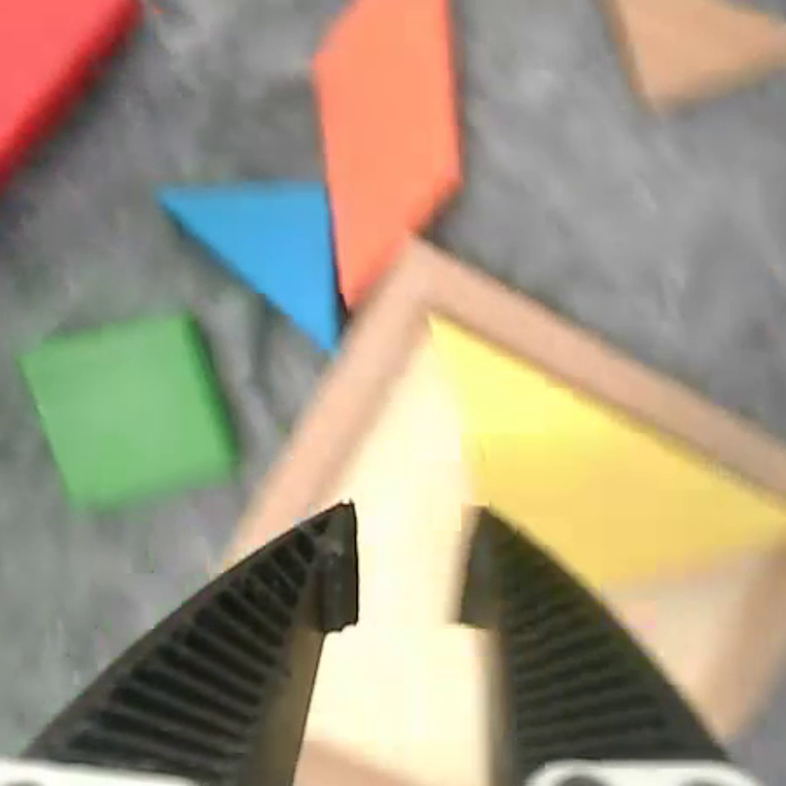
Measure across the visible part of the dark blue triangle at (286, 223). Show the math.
Physical span ≈ 2.6 cm
Opposite edges: (240, 277), (321, 183)
Apparent span = √((321 - 240)² + (277 - 183)²) = 124 px
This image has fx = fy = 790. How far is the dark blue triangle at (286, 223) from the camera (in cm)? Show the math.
Depth = focal length · physical span / apparent span = 790 · 2.6 / 124 = 16.6 cm
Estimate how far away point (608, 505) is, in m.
0.168
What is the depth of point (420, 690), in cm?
18.4
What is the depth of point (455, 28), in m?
0.163
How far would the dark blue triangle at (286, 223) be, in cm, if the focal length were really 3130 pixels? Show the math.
Depth = focal length · physical span / apparent span = 3130 · 2.6 / 124 = 65.6 cm
